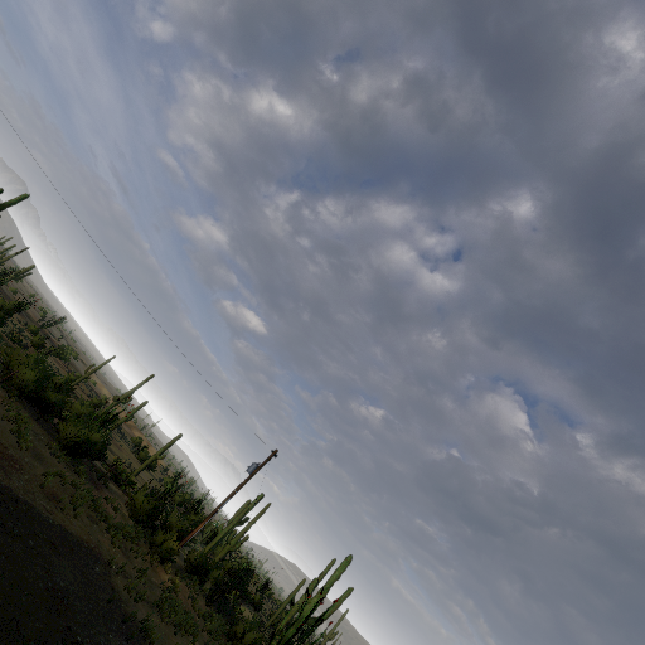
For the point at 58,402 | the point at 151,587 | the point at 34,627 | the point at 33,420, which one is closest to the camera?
the point at 34,627

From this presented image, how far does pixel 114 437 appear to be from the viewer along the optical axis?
57.3 metres

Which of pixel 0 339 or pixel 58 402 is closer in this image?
pixel 58 402

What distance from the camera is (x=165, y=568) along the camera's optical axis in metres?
20.6

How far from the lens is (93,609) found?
11031 mm

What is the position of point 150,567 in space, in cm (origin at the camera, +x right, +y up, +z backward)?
(-801, -1138, -1912)

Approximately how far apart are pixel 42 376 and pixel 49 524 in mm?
9018

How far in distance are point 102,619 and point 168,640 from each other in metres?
4.87

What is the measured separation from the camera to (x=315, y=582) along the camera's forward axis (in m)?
23.8

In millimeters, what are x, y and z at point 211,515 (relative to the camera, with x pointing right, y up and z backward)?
(-6111, -10561, -22389)

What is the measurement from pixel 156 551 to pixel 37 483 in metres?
8.90

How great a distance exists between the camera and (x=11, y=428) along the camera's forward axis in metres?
15.3

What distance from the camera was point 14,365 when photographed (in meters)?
20.2

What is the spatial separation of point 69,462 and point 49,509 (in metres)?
7.01

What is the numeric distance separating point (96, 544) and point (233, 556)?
245ft

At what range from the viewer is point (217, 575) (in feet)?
83.8

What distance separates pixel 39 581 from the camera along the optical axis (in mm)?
9414

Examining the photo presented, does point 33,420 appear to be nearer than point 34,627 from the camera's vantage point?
No

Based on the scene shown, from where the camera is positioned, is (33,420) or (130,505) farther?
(130,505)

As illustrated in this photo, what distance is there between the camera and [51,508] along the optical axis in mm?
13695

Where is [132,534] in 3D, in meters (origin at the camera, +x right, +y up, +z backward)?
(-8.77, -9.79, -18.98)

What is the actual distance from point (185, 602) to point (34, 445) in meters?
10.7

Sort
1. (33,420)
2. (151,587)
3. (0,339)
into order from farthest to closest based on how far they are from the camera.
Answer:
(0,339) → (33,420) → (151,587)
